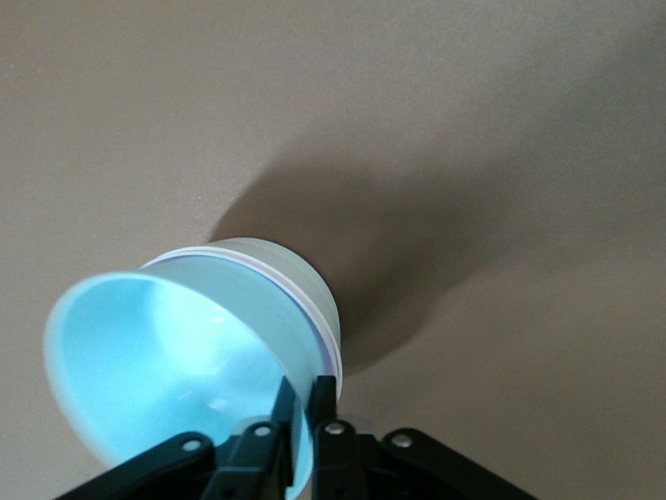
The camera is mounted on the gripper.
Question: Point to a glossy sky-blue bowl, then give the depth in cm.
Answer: (157, 365), 18.6 centimetres

